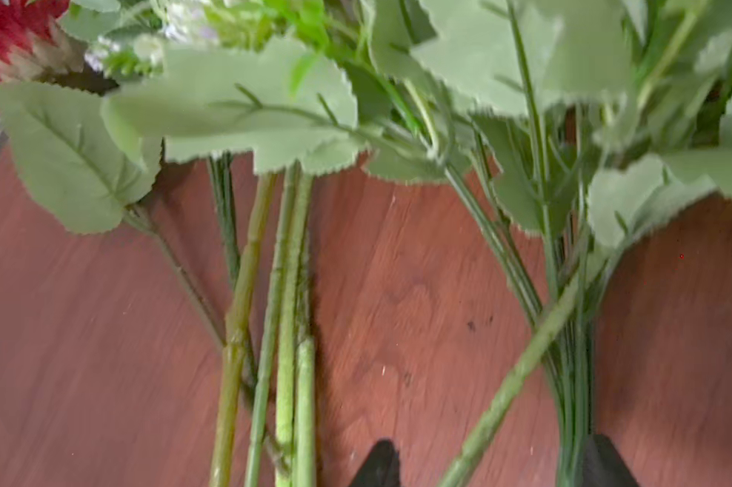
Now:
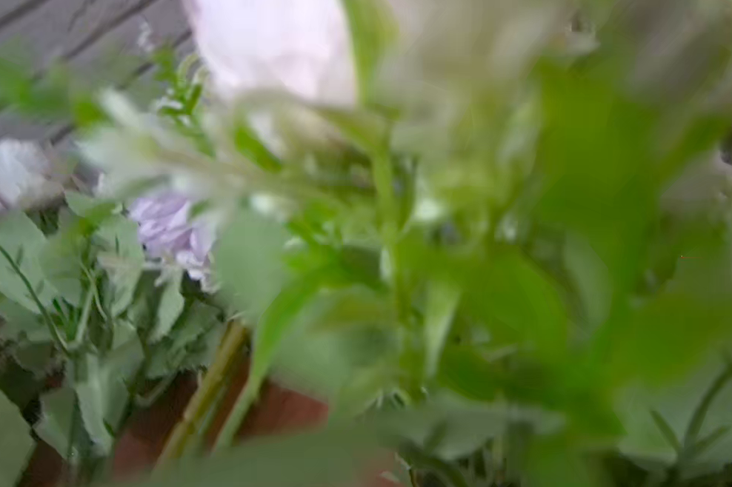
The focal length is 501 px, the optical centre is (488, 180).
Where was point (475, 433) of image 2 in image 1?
moved
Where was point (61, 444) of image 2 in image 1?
hidden
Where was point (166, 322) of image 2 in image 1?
out of view
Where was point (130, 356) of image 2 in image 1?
hidden
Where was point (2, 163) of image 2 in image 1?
out of view
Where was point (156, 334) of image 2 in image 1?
out of view
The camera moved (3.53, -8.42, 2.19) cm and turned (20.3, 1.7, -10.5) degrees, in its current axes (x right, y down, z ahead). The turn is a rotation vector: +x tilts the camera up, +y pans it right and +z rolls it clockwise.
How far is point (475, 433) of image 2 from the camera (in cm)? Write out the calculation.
In image 1: it moved, so can't triangulate
Estimated depth ≈ 8.1 cm
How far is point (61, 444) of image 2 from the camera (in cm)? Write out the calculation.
In image 1: hidden, so can't triangulate
Estimated depth ≈ 23.5 cm
